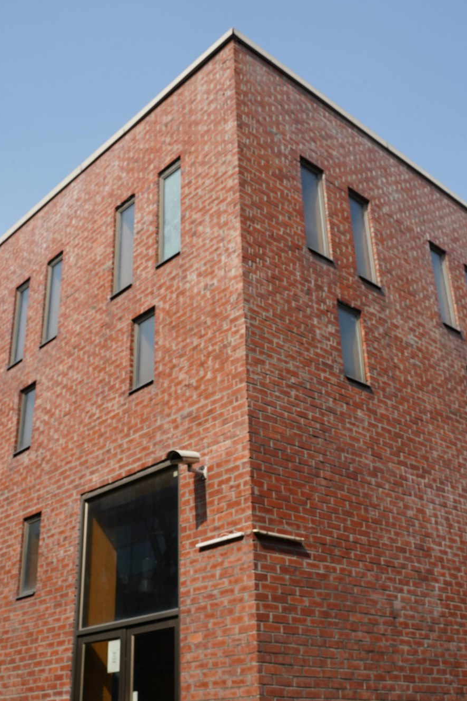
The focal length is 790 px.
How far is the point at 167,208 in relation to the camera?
42.3 ft

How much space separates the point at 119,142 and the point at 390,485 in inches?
312

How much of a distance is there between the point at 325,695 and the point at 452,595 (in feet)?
10.7

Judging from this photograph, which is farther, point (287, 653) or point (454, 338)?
point (454, 338)

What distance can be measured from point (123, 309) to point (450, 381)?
5664 millimetres

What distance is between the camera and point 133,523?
10959mm

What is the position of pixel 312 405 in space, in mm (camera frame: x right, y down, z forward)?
(1045, 732, 10503)

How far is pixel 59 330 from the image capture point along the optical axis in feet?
46.4

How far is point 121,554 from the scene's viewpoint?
36.1 feet

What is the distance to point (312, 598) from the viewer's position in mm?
9175

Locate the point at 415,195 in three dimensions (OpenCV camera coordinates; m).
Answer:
(3.51, -2.99, 15.36)

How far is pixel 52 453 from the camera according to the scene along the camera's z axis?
13.0 m

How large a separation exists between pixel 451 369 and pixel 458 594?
402 centimetres

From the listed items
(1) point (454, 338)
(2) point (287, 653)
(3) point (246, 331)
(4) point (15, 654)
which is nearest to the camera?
(2) point (287, 653)

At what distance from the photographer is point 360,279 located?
1267 cm

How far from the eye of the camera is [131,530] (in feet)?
36.0

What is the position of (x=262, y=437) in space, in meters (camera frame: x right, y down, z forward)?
(0.35, 1.05, 9.58)

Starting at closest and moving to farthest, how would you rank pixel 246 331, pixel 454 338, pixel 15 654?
pixel 246 331
pixel 15 654
pixel 454 338

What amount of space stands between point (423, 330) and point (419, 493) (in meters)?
3.12

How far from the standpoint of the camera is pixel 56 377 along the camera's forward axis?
44.9ft

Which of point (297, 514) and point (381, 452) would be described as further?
point (381, 452)

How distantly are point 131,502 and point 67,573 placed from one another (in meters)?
1.65

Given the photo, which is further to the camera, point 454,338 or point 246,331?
point 454,338
